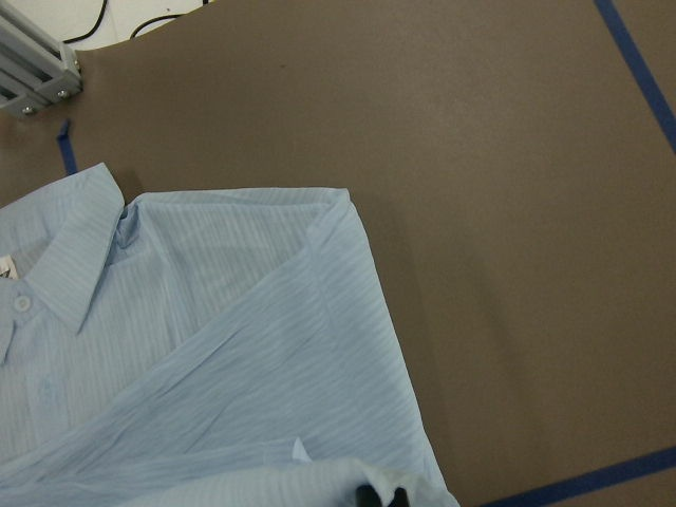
Need depth of the spot at pixel (442,80) from the camera. Measure in mm. Just the number.
Answer: 334
depth of the spot at pixel (92,304)
Measure in mm. Just the number.
Answer: 356
How much distance separates the camera from the spot at pixel (157,389) (mm)? Just the number.
Answer: 331
Quick one: depth of the spot at pixel (324,340) (mm)? Just the number.
Answer: 313
Please tell me whether the spot at pixel (5,165) or the spot at pixel (488,119) is farther from the camera.
Answer: spot at pixel (5,165)
